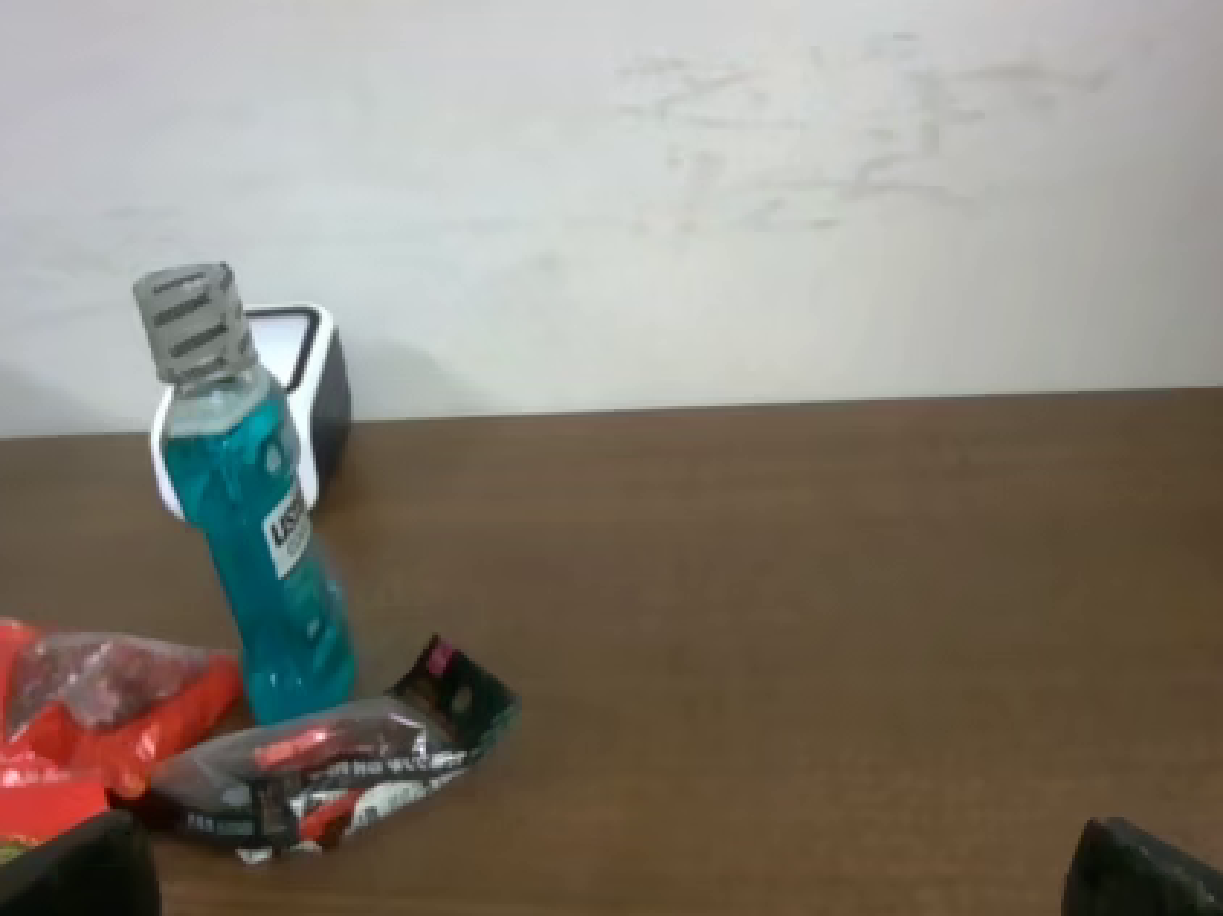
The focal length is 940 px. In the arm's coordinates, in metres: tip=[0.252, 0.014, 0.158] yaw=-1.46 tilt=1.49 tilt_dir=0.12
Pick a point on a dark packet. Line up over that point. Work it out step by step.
Dark packet: at (288, 784)
Spot straight below the gripper: below the image
Error right in the image ≈ -0.118 m
Error up in the image ≈ 0.161 m
Image right, in the arm's axes = (cos(yaw), sin(yaw)) = (cos(-1.46), sin(-1.46)) = (0.111, -0.994)
Image up, in the arm's axes = (-sin(yaw), cos(yaw)) = (0.994, 0.111)
Move = error right × image right + error up × image up = -0.118 × (0.111, -0.994) + 0.161 × (0.994, 0.111) = (0.147, 0.135) m
Goal = tip + move = (0.252, 0.014) + (0.147, 0.135) = (0.399, 0.149) m
Distance to move = √(0.147² + 0.135²) = 0.200 m
Lined up already (within 0.02 m)? 0.200 ≥ 0.02, so no
